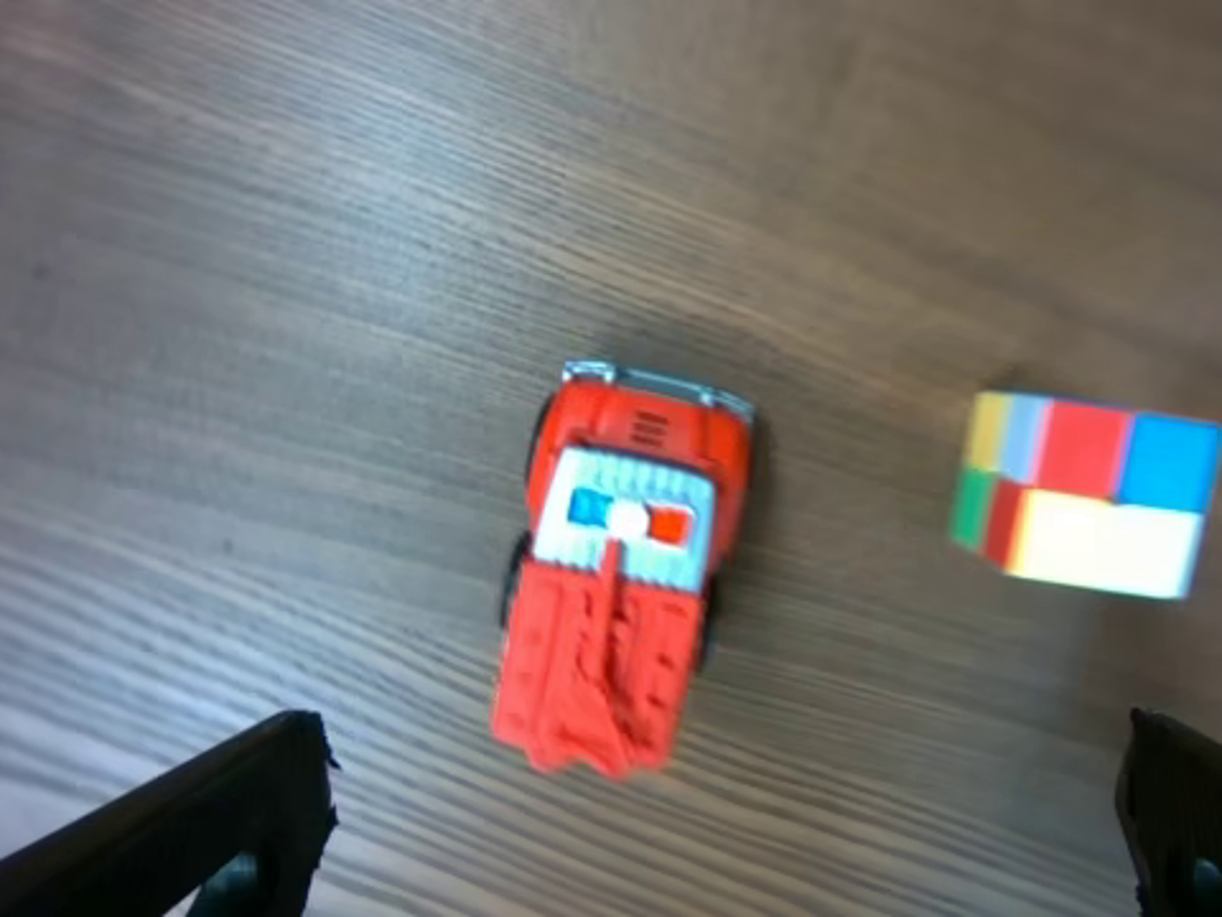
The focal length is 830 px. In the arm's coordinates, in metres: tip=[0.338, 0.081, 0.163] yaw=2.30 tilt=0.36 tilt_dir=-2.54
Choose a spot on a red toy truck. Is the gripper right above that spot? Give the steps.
Red toy truck: at (640, 449)
Where the gripper would land: (703, 559)
Offset right in the picture ≈ -0.016 m
Offset up in the picture ≈ 0.024 m
Picture right, in the arm's axes = (cos(yaw), sin(yaw)) = (cos(2.30), sin(2.30)) = (-0.666, 0.746)
Picture up, in the arm's axes = (-sin(yaw), cos(yaw)) = (-0.746, -0.666)
Move = offset right × picture right + offset up × picture up = -0.016 × (-0.666, 0.746) + 0.024 × (-0.746, -0.666) = (-0.007, -0.028) m
Goal = tip + move = (0.338, 0.081) + (-0.007, -0.028) = (0.331, 0.053) m
Length of the move = √((-0.007)² + (-0.028)²) = 0.029 m
Lined up (within 0.02 m)? 0.029 ≥ 0.02, so no
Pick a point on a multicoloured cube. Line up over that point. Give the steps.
Multicoloured cube: at (1088, 475)
Where the gripper would land: (703, 559)
Offset right in the picture ≈ 0.102 m
Offset up in the picture ≈ 0.019 m
Picture right, in the arm's axes = (cos(yaw), sin(yaw)) = (cos(2.30), sin(2.30)) = (-0.666, 0.746)
Picture up, in the arm's axes = (-sin(yaw), cos(yaw)) = (-0.746, -0.666)
Move = offset right × picture right + offset up × picture up = 0.102 × (-0.666, 0.746) + 0.019 × (-0.746, -0.666) = (-0.082, 0.063) m
Goal = tip + move = (0.338, 0.081) + (-0.082, 0.063) = (0.256, 0.144) m
Length of the move = √((-0.082)² + 0.063²) = 0.103 m
Lined up before moving (within 0.02 m)? 0.103 ≥ 0.02, so no
